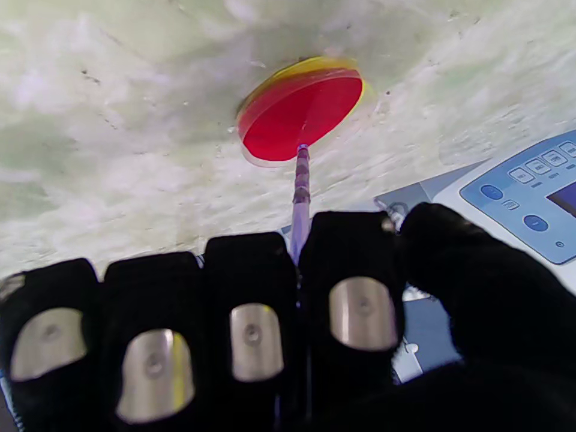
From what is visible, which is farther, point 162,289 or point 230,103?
point 230,103

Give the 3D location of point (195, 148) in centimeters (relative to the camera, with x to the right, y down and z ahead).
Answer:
(-5.8, -4.2, 20.0)

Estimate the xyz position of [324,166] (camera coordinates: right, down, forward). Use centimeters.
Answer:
(3.2, -4.5, 30.6)

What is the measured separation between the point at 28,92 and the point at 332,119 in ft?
0.548

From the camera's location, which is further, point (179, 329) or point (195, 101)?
point (195, 101)

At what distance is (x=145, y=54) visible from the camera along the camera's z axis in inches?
4.96

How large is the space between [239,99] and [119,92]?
61 mm

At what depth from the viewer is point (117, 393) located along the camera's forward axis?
2.12 inches

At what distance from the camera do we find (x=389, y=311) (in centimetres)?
6.7

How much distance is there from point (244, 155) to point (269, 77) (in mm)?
72

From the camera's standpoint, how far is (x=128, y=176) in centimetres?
20.0

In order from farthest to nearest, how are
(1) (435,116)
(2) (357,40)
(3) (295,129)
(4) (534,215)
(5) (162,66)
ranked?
(4) (534,215), (1) (435,116), (3) (295,129), (2) (357,40), (5) (162,66)

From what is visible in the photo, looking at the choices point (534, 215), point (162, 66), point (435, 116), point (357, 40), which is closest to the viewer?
point (162, 66)

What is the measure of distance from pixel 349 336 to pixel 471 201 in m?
0.539

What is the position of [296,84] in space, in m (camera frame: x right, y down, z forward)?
(0.004, -0.067, 0.168)

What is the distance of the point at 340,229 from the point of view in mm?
79

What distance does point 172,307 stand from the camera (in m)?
0.063

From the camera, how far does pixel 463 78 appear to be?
9.87 inches

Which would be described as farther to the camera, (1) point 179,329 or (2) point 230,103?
(2) point 230,103

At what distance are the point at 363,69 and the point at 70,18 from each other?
0.491 feet

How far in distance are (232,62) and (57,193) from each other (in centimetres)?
13.4

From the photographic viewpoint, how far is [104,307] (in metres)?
0.065

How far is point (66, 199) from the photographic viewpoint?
195 mm
